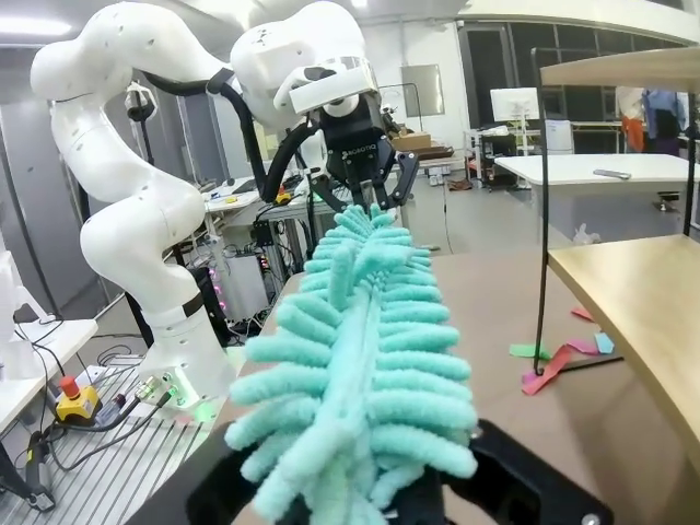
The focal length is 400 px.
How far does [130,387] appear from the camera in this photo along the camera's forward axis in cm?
76.2

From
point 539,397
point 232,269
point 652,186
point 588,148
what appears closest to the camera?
point 539,397

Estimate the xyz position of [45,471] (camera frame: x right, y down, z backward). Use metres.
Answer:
(-0.558, 0.360, -0.493)

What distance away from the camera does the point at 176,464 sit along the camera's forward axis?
553 mm

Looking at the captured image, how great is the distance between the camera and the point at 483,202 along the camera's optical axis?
4403 mm

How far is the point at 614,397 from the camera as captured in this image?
361 millimetres

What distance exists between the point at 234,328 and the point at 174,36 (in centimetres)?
210.0

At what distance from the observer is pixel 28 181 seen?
240.4 centimetres

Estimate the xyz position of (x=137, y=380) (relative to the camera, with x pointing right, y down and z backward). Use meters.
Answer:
(-0.492, 0.242, -0.793)

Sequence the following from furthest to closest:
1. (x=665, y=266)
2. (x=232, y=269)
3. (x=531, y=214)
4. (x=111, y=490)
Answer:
1. (x=531, y=214)
2. (x=232, y=269)
3. (x=111, y=490)
4. (x=665, y=266)

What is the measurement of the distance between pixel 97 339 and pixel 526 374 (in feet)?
10.094

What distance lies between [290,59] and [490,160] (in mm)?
4992

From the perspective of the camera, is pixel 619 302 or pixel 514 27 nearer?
pixel 619 302

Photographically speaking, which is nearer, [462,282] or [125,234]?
[125,234]

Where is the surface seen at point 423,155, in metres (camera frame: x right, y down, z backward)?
(0.386, -0.629, -1.990)

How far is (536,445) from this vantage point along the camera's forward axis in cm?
33.7

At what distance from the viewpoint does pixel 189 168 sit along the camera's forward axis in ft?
16.254

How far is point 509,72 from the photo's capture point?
5348 mm

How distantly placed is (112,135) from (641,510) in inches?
34.19

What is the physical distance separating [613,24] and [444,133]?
3.563m

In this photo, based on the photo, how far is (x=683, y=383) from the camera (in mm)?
166

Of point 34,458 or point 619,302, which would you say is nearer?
point 619,302

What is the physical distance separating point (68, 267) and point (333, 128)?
350.1 centimetres
